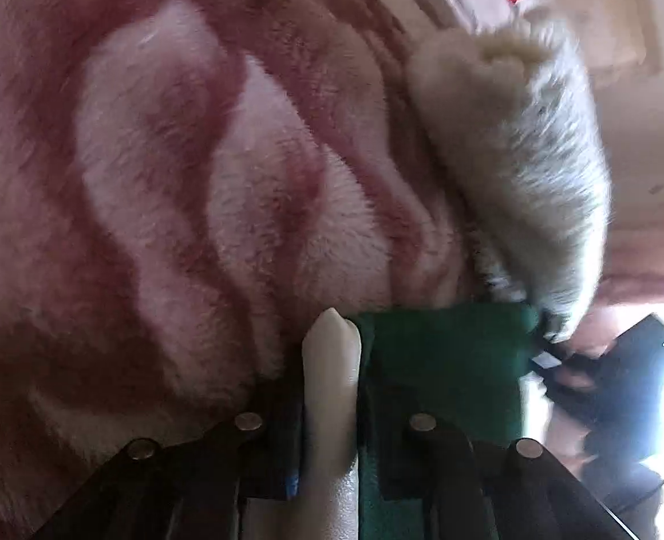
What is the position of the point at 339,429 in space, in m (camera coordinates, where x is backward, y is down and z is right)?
(-0.082, 0.041, 0.002)

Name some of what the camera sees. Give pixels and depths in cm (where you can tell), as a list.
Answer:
- green garment (442, 359)
- pale strip (331, 377): 8.9 cm

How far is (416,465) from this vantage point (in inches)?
2.59

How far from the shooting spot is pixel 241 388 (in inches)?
3.76

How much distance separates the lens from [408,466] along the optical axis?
2.58 inches

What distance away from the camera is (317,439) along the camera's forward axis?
7.9 centimetres

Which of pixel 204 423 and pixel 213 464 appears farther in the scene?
pixel 204 423

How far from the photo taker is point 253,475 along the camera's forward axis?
0.063 meters

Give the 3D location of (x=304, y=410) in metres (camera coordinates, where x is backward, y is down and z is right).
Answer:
(-0.083, 0.036, -0.007)

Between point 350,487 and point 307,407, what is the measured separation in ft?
0.080

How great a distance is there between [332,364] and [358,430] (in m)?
0.019

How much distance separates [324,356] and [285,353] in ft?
0.052

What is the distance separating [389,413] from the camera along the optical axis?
81mm

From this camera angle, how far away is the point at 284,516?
7.0 centimetres

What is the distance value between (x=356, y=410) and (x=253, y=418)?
0.095 ft

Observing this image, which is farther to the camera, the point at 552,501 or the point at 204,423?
the point at 204,423

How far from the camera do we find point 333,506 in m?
0.071
